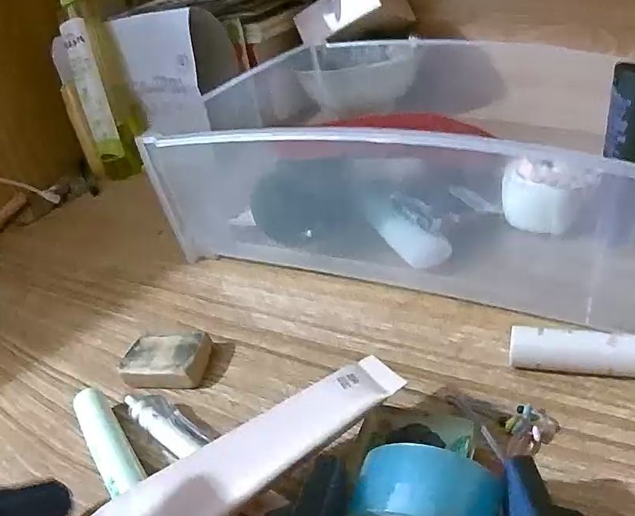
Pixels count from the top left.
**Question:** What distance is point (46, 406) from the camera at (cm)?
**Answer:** 20.6 cm

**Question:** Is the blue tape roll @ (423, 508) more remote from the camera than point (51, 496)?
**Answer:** no

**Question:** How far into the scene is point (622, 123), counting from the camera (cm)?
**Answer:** 15.5 cm

